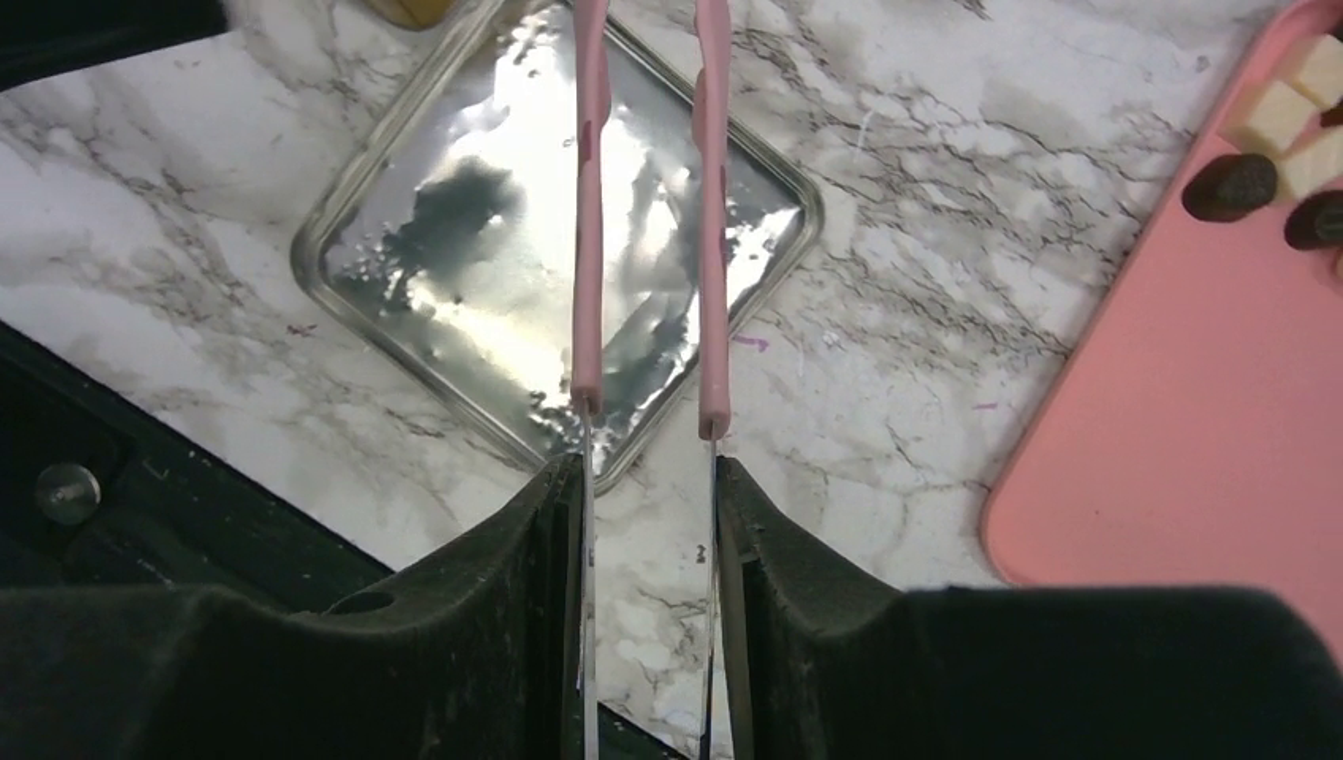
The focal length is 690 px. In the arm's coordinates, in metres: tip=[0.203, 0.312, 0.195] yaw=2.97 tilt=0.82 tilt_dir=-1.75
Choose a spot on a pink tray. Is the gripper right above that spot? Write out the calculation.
Pink tray: at (1172, 482)
Where the gripper would land: (666, 402)
Gap right in the image ≈ 0.247 m
Gap up in the image ≈ -0.042 m
Image right, in the arm's axes = (cos(yaw), sin(yaw)) = (cos(2.97), sin(2.97)) = (-0.985, 0.171)
Image up, in the arm's axes = (-sin(yaw), cos(yaw)) = (-0.171, -0.985)
Move = gap right × image right + gap up × image up = 0.247 × (-0.985, 0.171) + (-0.042) × (-0.171, -0.985) = (-0.236, 0.084) m
Target = tip + move = (0.203, 0.312) + (-0.236, 0.084) = (-0.033, 0.396) m
Length of the move = √((-0.236)² + 0.084²) = 0.251 m
Lined up (within 0.02 m)? 0.251 ≥ 0.02, so no
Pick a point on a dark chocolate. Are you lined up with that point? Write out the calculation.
Dark chocolate: at (1232, 189)
Where the gripper would land: (666, 402)
Gap right in the image ≈ 0.256 m
Gap up in the image ≈ 0.094 m
Image right, in the arm's axes = (cos(yaw), sin(yaw)) = (cos(2.97), sin(2.97)) = (-0.985, 0.171)
Image up, in the arm's axes = (-sin(yaw), cos(yaw)) = (-0.171, -0.985)
Move = gap right × image right + gap up × image up = 0.256 × (-0.985, 0.171) + 0.094 × (-0.171, -0.985) = (-0.268, -0.049) m
Target = tip + move = (0.203, 0.312) + (-0.268, -0.049) = (-0.065, 0.263) m
Length of the move = √((-0.268)² + (-0.049)²) = 0.272 m
Lined up (within 0.02 m)? 0.272 ≥ 0.02, so no
